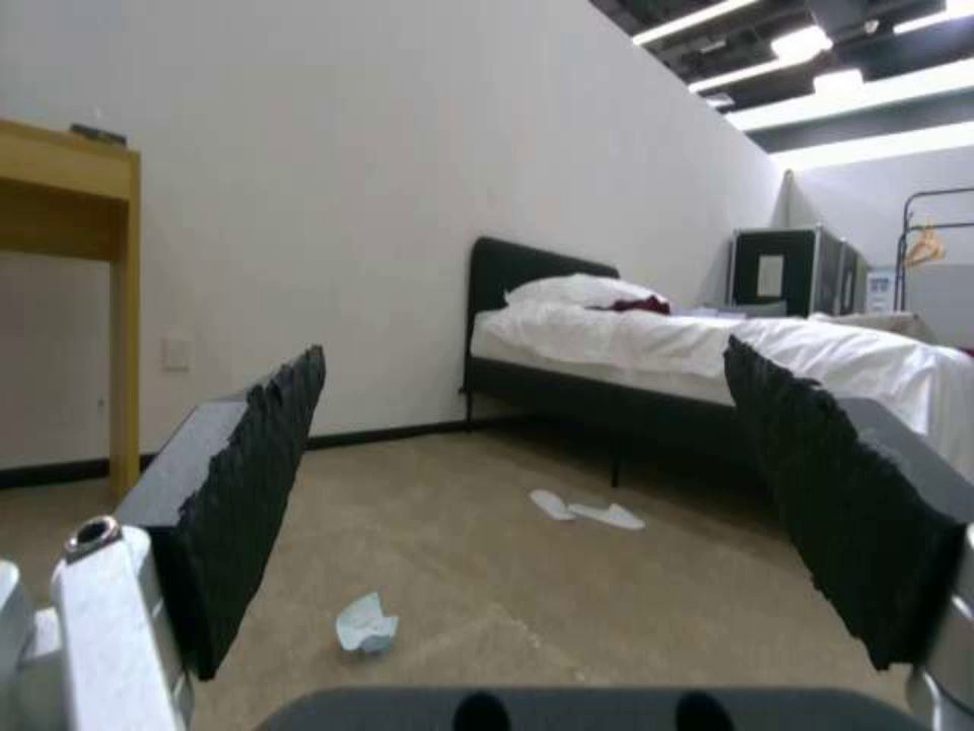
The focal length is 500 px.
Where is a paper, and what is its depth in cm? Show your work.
Position in the image: (363, 627)
Edges: (348, 607), (384, 649)
Size in the image = sqrt((384 - 348)^2 + (649 - 607)^2) = 55 px
Actual size: about 10.1 cm
Depth = focal length * actual size / size in the image = 500 * 10.1 / 55 = 91.8 cm
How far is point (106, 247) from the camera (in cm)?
154.4
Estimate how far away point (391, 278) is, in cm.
238.9
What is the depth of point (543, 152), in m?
3.038
